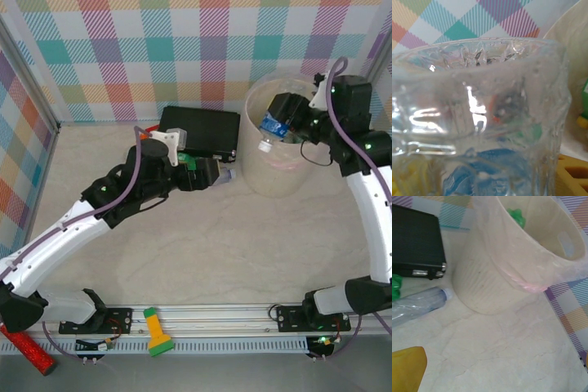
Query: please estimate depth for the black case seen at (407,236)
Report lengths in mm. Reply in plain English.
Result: Roughly 405 mm.
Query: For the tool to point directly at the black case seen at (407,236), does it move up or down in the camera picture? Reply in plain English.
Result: I'd say up.
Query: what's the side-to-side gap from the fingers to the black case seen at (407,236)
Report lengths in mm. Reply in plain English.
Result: 248 mm left to line up with the black case seen at (407,236).
